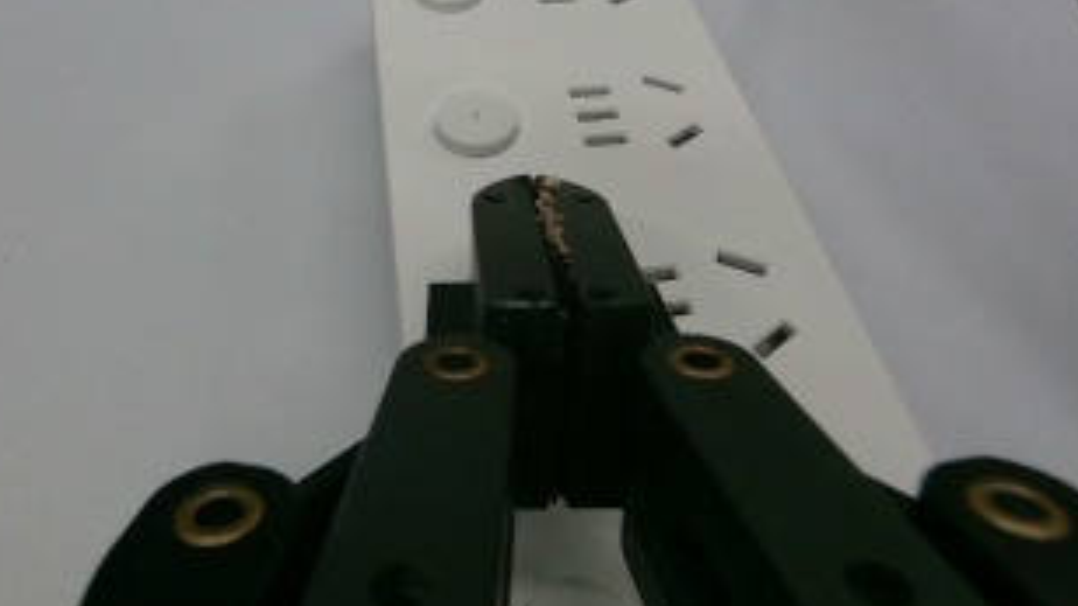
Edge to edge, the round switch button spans 14 millimeters.
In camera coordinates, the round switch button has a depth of 128 millimeters.
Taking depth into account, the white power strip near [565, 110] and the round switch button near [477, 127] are 17 millimeters apart.
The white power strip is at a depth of 134 millimeters.
